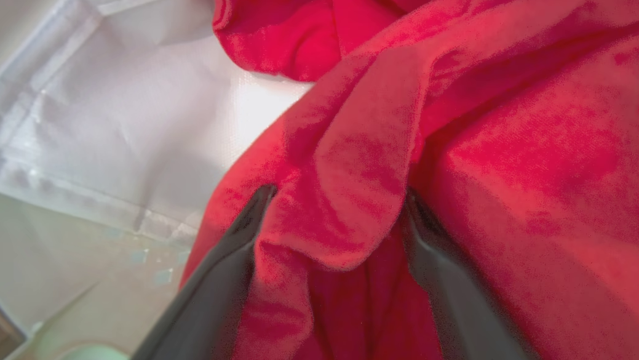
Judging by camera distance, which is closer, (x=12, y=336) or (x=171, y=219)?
(x=12, y=336)

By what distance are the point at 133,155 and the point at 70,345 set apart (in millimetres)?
79

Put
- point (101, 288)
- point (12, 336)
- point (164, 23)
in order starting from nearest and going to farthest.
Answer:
1. point (12, 336)
2. point (101, 288)
3. point (164, 23)

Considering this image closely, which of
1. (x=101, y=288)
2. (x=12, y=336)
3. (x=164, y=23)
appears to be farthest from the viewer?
(x=164, y=23)

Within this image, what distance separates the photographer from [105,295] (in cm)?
11.2

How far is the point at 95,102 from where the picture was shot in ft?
0.40

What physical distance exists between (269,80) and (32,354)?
0.14 meters

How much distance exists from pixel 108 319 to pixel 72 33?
4.11 inches

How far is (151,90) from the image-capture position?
140 millimetres

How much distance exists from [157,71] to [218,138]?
39mm

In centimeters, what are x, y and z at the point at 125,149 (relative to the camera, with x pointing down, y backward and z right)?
(-1.4, -13.4, -8.5)

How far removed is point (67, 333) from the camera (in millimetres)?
95

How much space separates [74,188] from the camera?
0.12 meters

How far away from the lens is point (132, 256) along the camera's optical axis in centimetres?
13.0

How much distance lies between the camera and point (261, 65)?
5.66 inches

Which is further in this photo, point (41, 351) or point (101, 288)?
point (101, 288)

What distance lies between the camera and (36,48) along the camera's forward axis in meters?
0.10

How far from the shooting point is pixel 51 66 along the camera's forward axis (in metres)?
0.11

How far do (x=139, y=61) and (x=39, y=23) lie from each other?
0.04 m

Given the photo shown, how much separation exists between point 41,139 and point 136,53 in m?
0.05

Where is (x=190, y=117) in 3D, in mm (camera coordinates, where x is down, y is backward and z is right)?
(-31, -154, -64)

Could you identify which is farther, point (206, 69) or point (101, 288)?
point (206, 69)

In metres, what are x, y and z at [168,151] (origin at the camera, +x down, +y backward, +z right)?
(-0.014, -0.148, -0.073)
